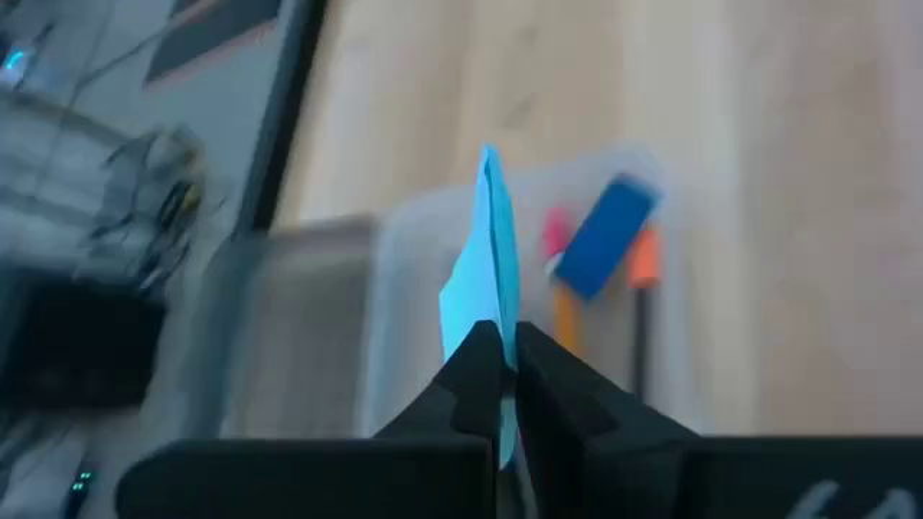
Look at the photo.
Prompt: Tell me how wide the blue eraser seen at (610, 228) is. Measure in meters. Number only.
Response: 0.020

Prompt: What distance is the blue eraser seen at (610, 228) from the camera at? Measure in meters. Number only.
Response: 0.184

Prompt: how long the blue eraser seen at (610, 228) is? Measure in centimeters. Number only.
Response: 4.8

